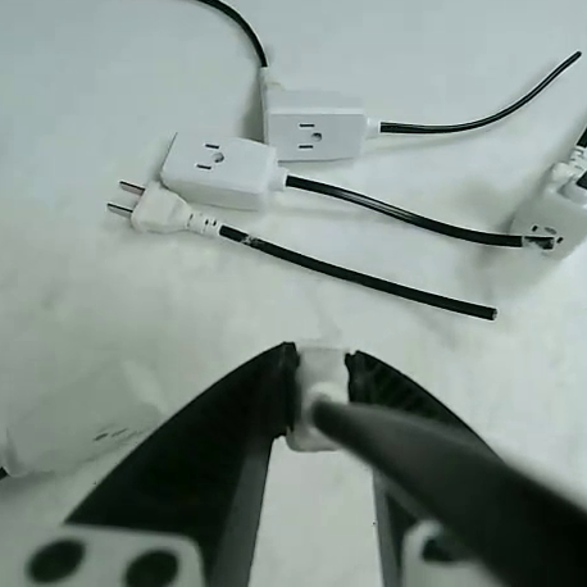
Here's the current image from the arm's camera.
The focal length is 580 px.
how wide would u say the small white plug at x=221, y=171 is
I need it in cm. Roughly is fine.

3 cm.

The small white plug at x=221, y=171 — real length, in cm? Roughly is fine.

5 cm.

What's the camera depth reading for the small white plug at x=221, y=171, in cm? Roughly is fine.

26 cm.

